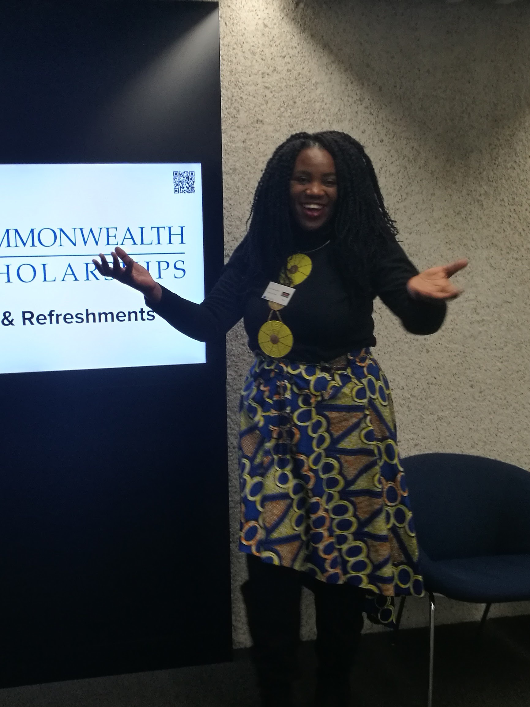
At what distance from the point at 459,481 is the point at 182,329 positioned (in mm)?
1427

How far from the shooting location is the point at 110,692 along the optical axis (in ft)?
9.35

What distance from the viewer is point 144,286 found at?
7.72 ft

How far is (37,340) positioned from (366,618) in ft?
6.03

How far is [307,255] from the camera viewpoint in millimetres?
2439

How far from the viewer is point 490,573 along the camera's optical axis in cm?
278

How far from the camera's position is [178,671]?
303 cm

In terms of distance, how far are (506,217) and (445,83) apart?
24.2 inches

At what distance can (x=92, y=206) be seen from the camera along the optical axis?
9.47 feet

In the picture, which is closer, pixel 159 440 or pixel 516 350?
pixel 159 440

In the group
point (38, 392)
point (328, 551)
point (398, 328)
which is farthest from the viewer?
point (398, 328)

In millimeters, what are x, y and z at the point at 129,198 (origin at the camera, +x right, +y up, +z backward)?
(-509, 572, -2924)

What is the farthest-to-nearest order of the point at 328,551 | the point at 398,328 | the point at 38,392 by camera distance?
the point at 398,328 → the point at 38,392 → the point at 328,551

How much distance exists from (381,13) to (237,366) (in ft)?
4.98

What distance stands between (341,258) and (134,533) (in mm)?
1372

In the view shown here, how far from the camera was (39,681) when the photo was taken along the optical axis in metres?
2.92

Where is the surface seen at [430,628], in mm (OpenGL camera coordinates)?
(583, -975, -2747)

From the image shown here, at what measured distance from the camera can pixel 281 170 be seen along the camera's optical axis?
245 centimetres

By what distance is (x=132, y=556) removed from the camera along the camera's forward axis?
3001 millimetres

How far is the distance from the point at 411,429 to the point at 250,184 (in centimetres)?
125

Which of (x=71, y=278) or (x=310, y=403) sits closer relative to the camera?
(x=310, y=403)

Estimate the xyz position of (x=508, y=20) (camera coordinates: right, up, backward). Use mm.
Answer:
(998, 1366, -3430)
